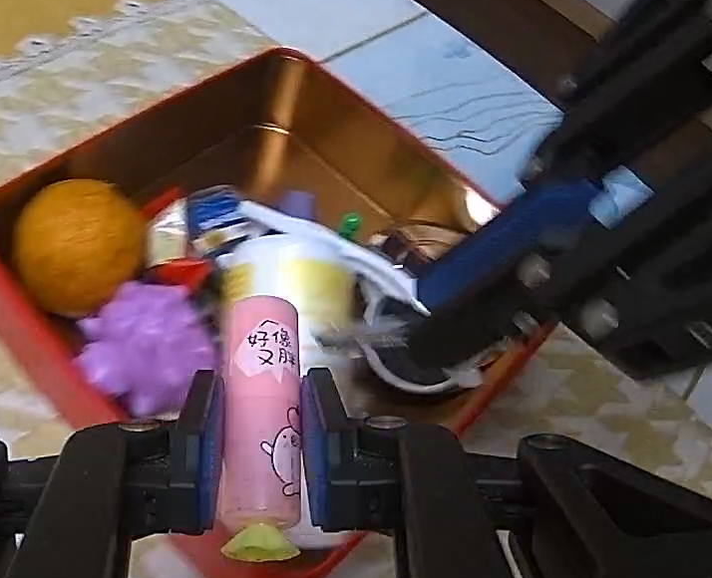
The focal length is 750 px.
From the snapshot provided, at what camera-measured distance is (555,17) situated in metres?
1.990

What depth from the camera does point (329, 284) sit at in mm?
260

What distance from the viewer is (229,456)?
14.8cm

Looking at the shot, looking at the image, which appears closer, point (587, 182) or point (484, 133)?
point (587, 182)

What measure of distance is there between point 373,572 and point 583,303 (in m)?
0.177

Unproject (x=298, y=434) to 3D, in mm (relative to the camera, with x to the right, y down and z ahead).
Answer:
(-11, 30, 153)

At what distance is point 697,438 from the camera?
35.6 centimetres

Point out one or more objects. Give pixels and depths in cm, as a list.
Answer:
- red tin (29,333): 23.8 cm
- pink tube (261,395): 15.7 cm

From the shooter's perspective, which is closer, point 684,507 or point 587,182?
point 684,507

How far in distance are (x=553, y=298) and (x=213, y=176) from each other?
24.4 centimetres

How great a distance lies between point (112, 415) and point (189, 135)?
0.535 ft

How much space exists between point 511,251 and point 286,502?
3.29 inches

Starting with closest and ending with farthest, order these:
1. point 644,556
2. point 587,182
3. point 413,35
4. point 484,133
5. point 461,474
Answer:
point 644,556, point 461,474, point 587,182, point 484,133, point 413,35

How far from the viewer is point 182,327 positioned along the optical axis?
0.855ft

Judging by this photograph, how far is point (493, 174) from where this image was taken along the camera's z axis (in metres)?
0.433

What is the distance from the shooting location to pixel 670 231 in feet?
0.436

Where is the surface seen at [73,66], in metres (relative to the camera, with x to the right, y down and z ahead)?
(-0.160, -0.126, 0.391)

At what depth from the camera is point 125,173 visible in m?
0.319
